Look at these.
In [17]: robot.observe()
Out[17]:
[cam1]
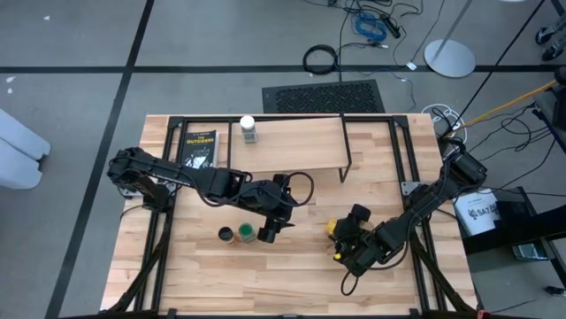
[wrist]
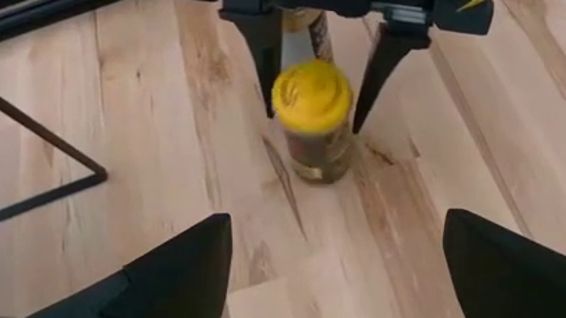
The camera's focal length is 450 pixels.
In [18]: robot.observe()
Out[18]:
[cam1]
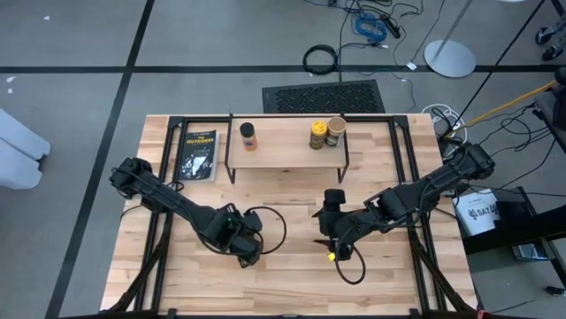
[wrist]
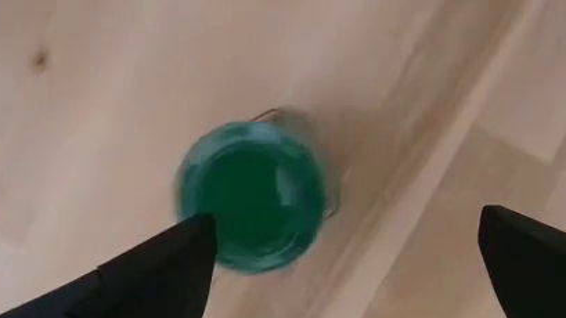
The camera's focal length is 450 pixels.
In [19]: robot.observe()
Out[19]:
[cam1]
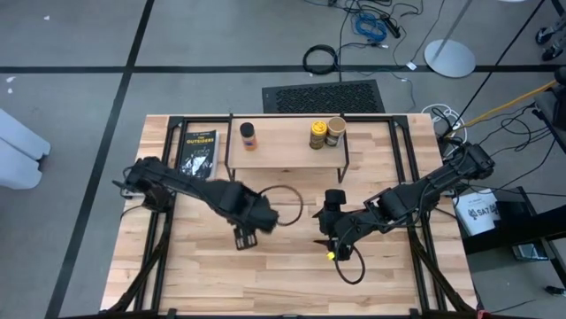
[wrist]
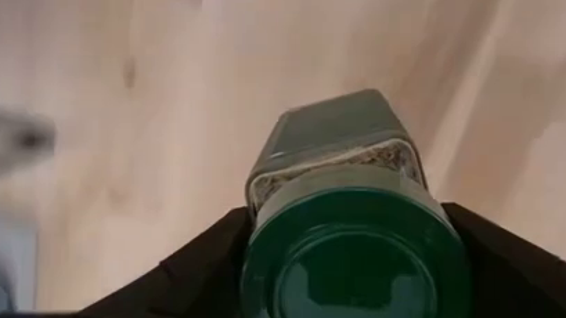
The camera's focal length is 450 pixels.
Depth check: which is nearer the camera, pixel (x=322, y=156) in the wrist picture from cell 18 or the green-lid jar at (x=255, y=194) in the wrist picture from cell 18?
The green-lid jar at (x=255, y=194) in the wrist picture from cell 18, I think.
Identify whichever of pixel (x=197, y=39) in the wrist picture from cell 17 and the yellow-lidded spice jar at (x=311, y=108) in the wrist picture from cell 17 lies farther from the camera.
It would be pixel (x=197, y=39) in the wrist picture from cell 17.
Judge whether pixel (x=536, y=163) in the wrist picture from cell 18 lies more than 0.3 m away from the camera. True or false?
False
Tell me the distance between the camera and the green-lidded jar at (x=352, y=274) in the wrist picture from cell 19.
Somewhere near 0.079 m.
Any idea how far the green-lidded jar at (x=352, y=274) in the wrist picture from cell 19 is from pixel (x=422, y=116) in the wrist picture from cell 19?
Looks like 0.217 m.
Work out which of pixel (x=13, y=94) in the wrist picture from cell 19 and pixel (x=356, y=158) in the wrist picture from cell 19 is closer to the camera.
Should be pixel (x=356, y=158) in the wrist picture from cell 19.
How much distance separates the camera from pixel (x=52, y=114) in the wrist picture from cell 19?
Its depth is about 0.313 m.
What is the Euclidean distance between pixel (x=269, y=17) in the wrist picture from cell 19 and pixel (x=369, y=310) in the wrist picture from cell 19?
0.222 m
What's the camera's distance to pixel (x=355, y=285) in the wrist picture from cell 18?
Looks like 0.238 m.
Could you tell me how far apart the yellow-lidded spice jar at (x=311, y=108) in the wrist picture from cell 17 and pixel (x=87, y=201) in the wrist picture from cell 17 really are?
Roughly 0.244 m in a straight line.
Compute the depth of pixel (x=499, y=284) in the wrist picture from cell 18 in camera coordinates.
0.096 m or so.
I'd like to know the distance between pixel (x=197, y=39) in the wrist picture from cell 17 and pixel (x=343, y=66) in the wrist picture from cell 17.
I'd say 0.158 m.
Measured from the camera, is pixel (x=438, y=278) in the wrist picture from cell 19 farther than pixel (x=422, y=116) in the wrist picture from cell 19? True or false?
False
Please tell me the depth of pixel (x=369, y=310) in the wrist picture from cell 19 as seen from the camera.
The camera is 0.080 m from pixel (x=369, y=310) in the wrist picture from cell 19.
